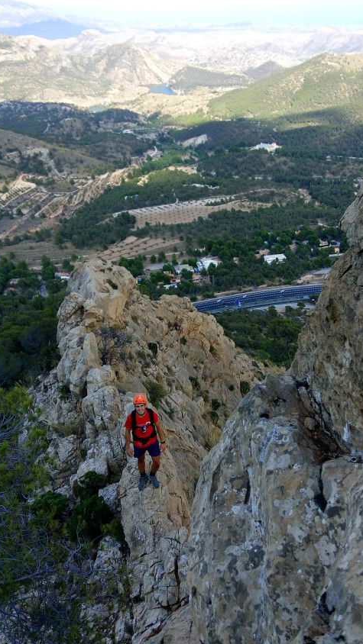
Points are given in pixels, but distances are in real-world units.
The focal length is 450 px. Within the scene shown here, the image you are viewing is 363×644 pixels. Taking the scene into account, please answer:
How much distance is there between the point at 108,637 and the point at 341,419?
5.63m

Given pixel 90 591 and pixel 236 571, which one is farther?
pixel 90 591

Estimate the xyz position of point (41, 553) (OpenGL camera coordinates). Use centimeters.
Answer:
(-219, -364, -687)

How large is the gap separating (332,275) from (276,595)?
12.3ft

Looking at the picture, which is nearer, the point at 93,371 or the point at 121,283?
the point at 93,371

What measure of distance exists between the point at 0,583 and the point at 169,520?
12.9 feet

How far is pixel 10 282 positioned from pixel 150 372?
48.9m

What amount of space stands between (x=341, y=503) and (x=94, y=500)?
6465mm

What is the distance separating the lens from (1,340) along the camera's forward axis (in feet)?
72.5

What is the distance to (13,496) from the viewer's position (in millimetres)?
6505

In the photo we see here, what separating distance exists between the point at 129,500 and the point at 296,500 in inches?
217

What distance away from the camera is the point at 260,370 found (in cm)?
3082

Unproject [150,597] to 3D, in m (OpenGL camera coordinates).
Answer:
(-0.55, -4.82, -7.68)

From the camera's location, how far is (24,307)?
131ft

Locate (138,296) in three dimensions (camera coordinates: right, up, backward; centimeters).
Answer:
(-229, 136, -2377)

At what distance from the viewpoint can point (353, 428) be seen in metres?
5.14

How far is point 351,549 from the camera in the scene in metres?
3.74

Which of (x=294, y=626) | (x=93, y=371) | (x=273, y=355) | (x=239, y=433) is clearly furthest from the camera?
(x=273, y=355)

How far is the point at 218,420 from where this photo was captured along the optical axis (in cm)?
2032

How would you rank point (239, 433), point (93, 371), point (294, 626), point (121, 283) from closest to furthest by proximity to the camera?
point (294, 626) → point (239, 433) → point (93, 371) → point (121, 283)

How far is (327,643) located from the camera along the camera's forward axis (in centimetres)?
342

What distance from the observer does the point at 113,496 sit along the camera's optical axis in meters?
9.87
